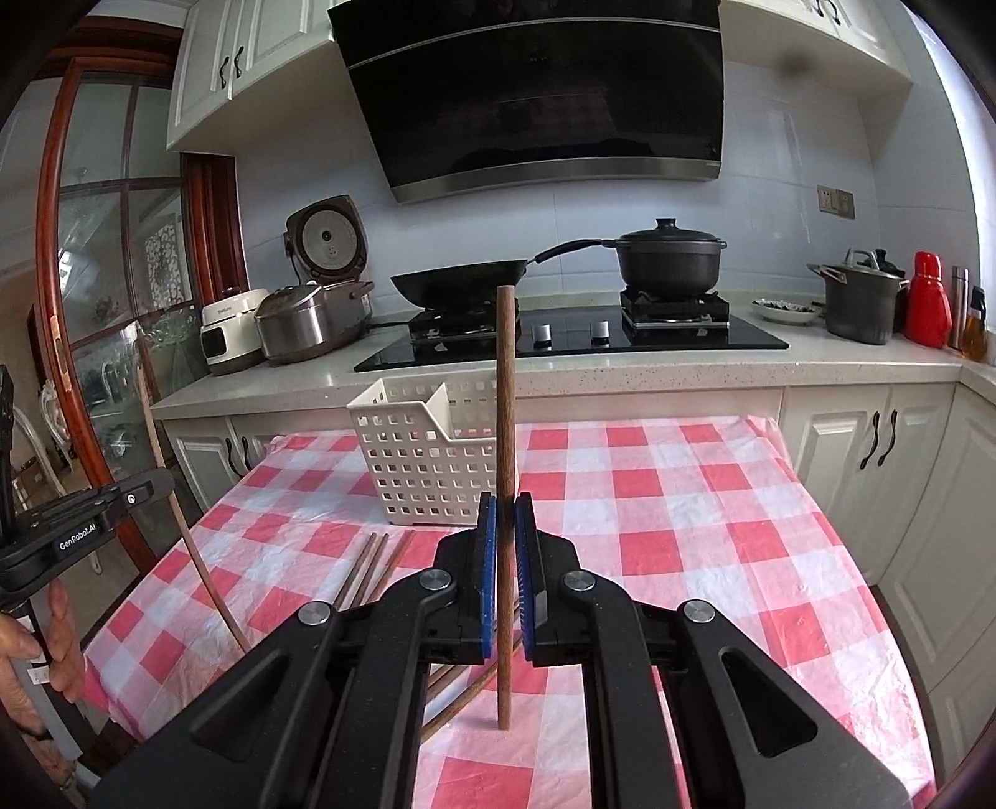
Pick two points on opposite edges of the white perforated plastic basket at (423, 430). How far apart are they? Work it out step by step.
True span ≈ 16.2 cm
Edges: (421, 376), (421, 523)
Apparent span = 523 - 376 = 147 px
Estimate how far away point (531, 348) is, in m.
0.659
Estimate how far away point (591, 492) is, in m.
0.426
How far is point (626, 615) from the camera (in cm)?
6.2
